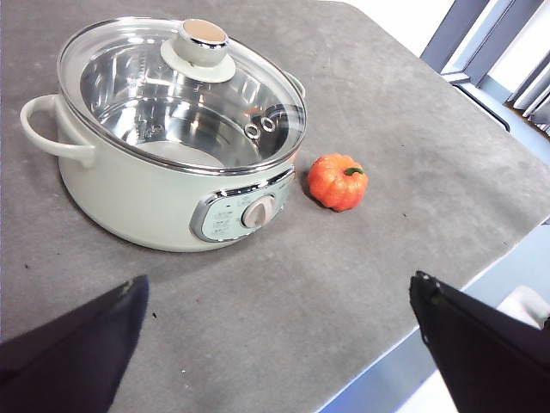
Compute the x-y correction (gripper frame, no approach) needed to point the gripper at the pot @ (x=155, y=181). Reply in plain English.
Move 10.5 centimetres to the left and 2.2 centimetres down.
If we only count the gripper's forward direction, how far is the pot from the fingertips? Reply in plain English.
Approx. 19.6 centimetres.
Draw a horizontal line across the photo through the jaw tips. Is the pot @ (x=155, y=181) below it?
No.
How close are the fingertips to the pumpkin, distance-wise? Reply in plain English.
The gap is 39.4 centimetres.
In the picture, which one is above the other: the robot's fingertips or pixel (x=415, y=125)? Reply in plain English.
In the picture, pixel (x=415, y=125) is above the robot's fingertips.
